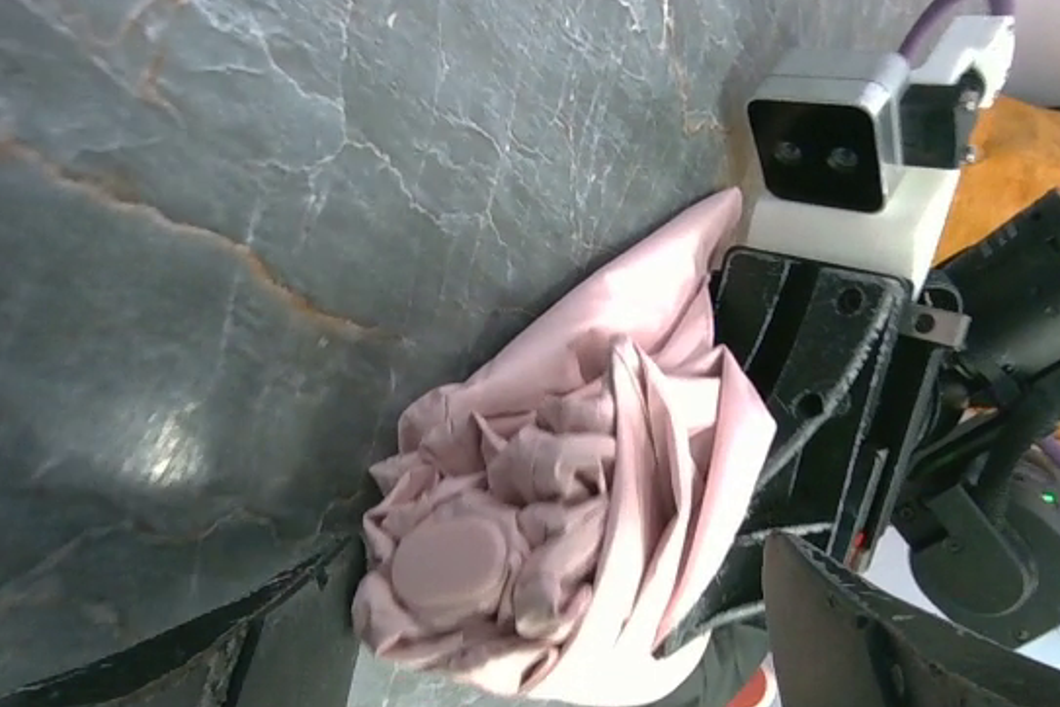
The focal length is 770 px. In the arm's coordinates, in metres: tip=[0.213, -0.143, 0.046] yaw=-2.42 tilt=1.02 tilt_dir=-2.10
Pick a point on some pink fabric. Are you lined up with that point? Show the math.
Pink fabric: at (569, 487)
Where the gripper would land if lowered straight down: (563, 560)
Error right in the picture ≈ 0.005 m
Error up in the picture ≈ 0.014 m
Picture right, in the arm's axes = (cos(yaw), sin(yaw)) = (cos(-2.42), sin(-2.42)) = (-0.751, -0.661)
Picture up, in the arm's axes = (-sin(yaw), cos(yaw)) = (0.661, -0.751)
Move = error right × picture right + error up × picture up = 0.005 × (-0.751, -0.661) + 0.014 × (0.661, -0.751) = (0.005, -0.014) m
Goal = tip + move = (0.213, -0.143) + (0.005, -0.014) = (0.218, -0.157) m
Length of the move = √(0.005² + (-0.014)²) = 0.015 m
Lined up (within 0.02 m)? 0.015 < 0.02, so yes
